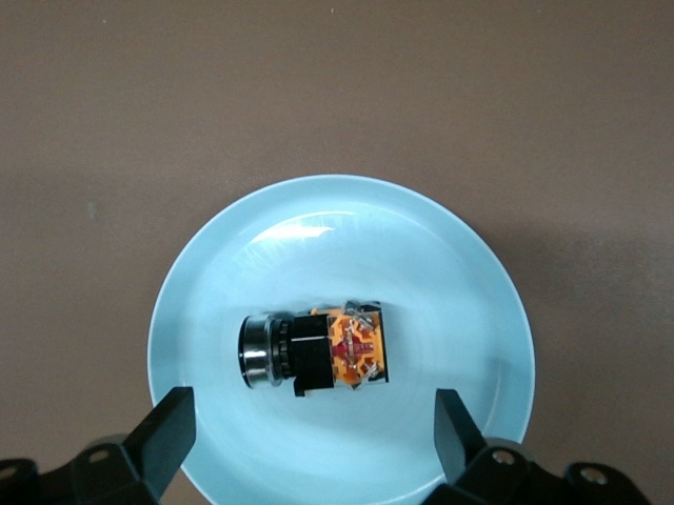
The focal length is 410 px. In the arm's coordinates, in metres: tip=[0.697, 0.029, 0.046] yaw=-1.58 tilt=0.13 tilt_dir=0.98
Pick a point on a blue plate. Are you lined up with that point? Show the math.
Blue plate: pixel (474, 284)
Spot straight below the gripper: (321, 394)
Error right in the image ≈ 0.071 m
Error up in the image ≈ 0.048 m
Image right, in the arm's axes = (cos(yaw), sin(yaw)) = (cos(-1.58), sin(-1.58)) = (-0.009, -1.000)
Image up, in the arm's axes = (-sin(yaw), cos(yaw)) = (1.000, -0.009)
Move = error right × image right + error up × image up = 0.071 × (-0.009, -1.000) + 0.048 × (1.000, -0.009) = (0.047, -0.071) m
Goal = tip + move = (0.697, 0.029) + (0.047, -0.071) = (0.744, -0.042) m
Distance to move = √(0.047² + (-0.071)²) = 0.085 m
Lined up (within 0.02 m)? 0.085 ≥ 0.02, so no
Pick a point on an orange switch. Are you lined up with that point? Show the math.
Orange switch: pixel (316, 352)
Spot straight below the gripper: (321, 394)
Error right in the image ≈ -0.002 m
Error up in the image ≈ 0.019 m
Image right, in the arm's axes = (cos(yaw), sin(yaw)) = (cos(-1.58), sin(-1.58)) = (-0.009, -1.000)
Image up, in the arm's axes = (-sin(yaw), cos(yaw)) = (1.000, -0.009)
Move = error right × image right + error up × image up = -0.002 × (-0.009, -1.000) + 0.019 × (1.000, -0.009) = (0.019, 0.002) m
Goal = tip + move = (0.697, 0.029) + (0.019, 0.002) = (0.716, 0.031) m
Distance to move = √(0.019² + 0.002²) = 0.019 m
Lined up (within 0.02 m)? 0.019 < 0.02, so yes
